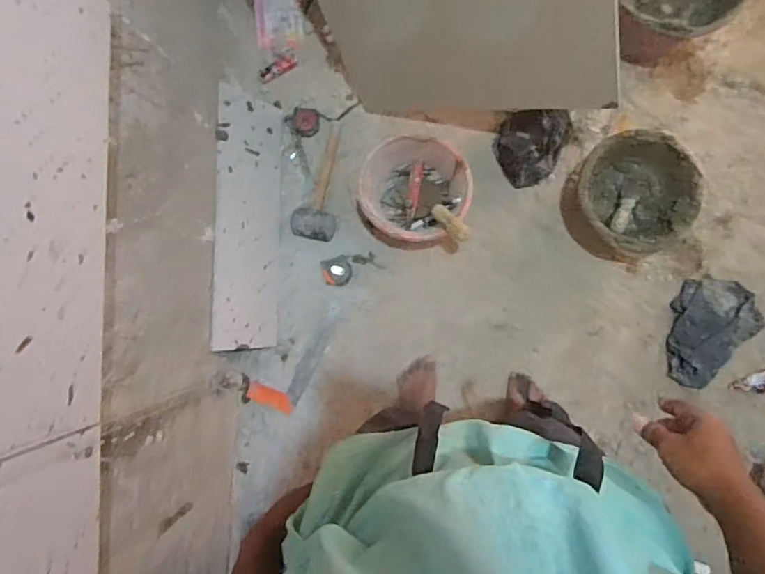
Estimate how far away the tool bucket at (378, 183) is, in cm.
124.4
